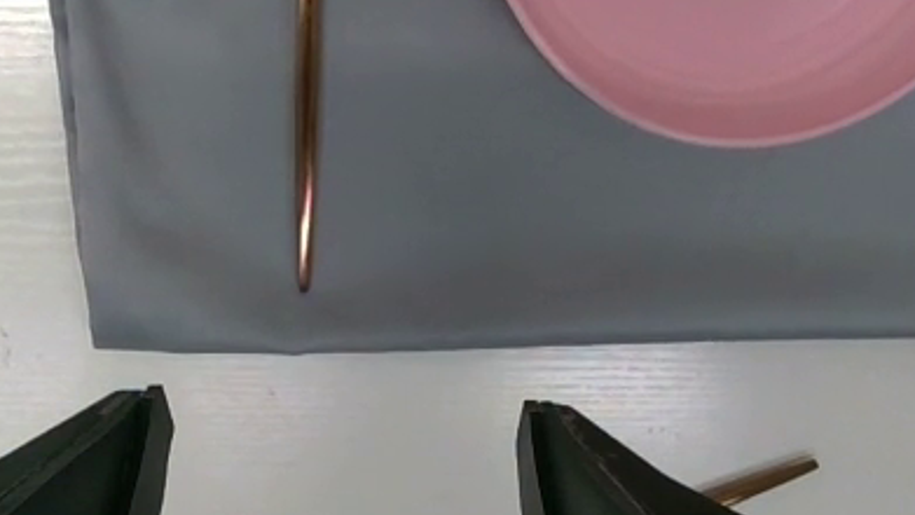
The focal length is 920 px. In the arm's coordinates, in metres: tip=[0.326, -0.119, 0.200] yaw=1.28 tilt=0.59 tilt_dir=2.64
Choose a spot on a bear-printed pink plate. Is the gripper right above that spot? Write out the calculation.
Bear-printed pink plate: pixel (796, 3)
Spot straight below the gripper: (287, 205)
Error right in the image ≈ 0.177 m
Error up in the image ≈ 0.070 m
Image right, in the arm's axes = (cos(yaw), sin(yaw)) = (cos(1.28), sin(1.28)) = (0.287, 0.958)
Image up, in the arm's axes = (-sin(yaw), cos(yaw)) = (-0.958, 0.287)
Move = error right × image right + error up × image up = 0.177 × (0.287, 0.958) + 0.070 × (-0.958, 0.287) = (-0.016, 0.190) m
New position = tip + move = (0.326, -0.119) + (-0.016, 0.190) = (0.310, 0.071) m
Distance to move = √((-0.016)² + 0.190²) = 0.191 m
Lined up (within 0.02 m)? 0.191 ≥ 0.02, so no
